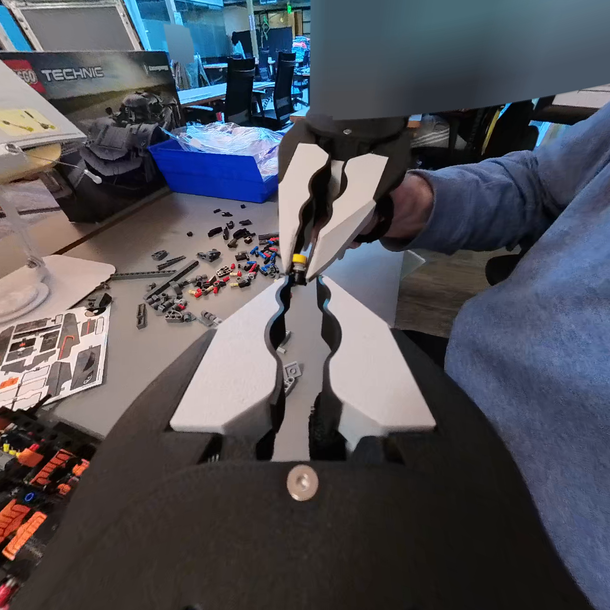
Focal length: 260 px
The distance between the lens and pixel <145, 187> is 63.3 cm.
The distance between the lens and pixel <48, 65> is 42.2 cm.
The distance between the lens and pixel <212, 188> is 60.5 cm.
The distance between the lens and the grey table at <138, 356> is 29.6 cm.
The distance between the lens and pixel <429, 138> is 171.0 cm.
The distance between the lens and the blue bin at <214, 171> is 56.8 cm.
